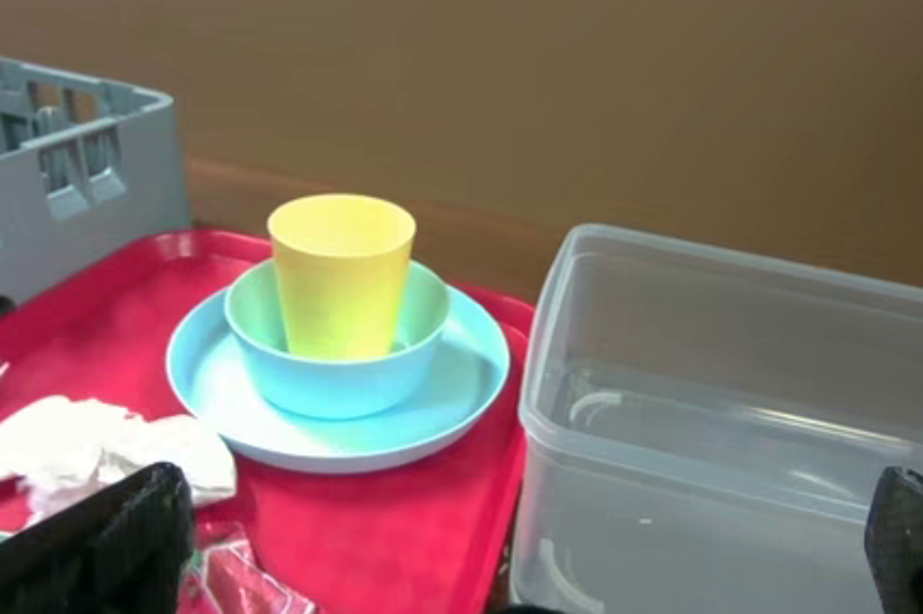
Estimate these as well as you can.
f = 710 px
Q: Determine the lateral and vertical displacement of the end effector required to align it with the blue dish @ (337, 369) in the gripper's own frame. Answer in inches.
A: 3.6 to the left and 4.8 down
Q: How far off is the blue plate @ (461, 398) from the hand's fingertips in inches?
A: 11.8
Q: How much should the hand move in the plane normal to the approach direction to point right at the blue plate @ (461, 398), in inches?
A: 1.5 to the left and 6.6 down
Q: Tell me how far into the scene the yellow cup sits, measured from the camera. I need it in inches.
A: 13.6
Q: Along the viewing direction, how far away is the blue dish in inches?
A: 13.1
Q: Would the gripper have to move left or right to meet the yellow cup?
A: left
